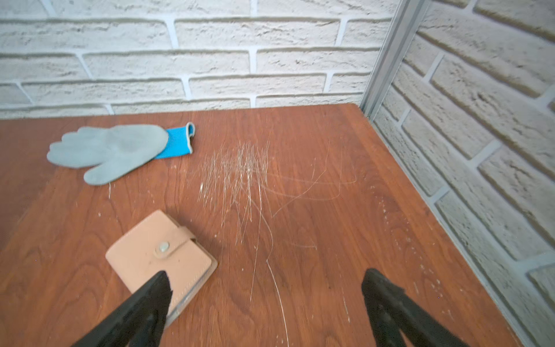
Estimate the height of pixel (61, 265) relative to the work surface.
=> Its height is 0.0 inches.
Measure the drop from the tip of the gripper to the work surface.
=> I'd estimate 6.0 inches.
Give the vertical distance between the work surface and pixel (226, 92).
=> Its height is 1.2 inches.
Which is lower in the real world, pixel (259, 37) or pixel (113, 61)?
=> Pixel (113, 61) is lower.
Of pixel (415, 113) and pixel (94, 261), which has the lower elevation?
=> It's pixel (94, 261).
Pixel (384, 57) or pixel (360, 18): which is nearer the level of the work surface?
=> It's pixel (384, 57).
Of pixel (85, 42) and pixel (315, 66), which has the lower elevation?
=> It's pixel (315, 66).
